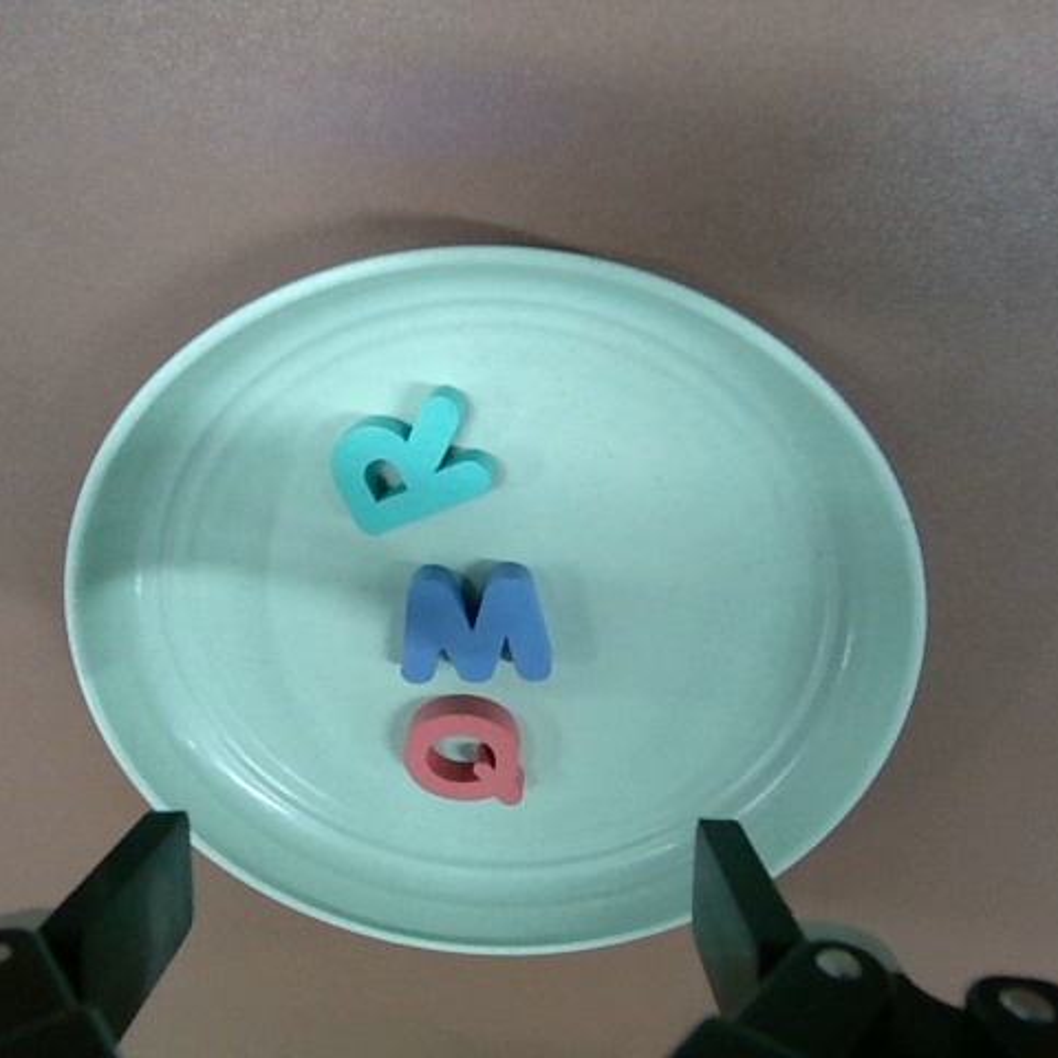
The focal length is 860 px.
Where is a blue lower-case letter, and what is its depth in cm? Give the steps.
Location: (508, 627)
Opposite edges: (407, 625), (544, 621)
Size in pixels = sqrt((544 - 407)**2 + (625 - 621)**2) = 137 px
Physical size ~ 3.4 cm
Distance from the camera = focal length * physical size / size in pixels = 860 * 3.4 / 137 = 21.3 cm
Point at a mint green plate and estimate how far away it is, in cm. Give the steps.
Location: (704, 516)
Opposite edges: (67, 600), (924, 600)
Size in pixels = 924 - 67 = 857 px
Physical size ~ 19.4 cm
Distance from the camera = focal length * physical size / size in pixels = 860 * 19.4 / 857 = 19.5 cm
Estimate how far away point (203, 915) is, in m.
0.29
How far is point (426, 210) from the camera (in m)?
0.18
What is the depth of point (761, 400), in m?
0.18
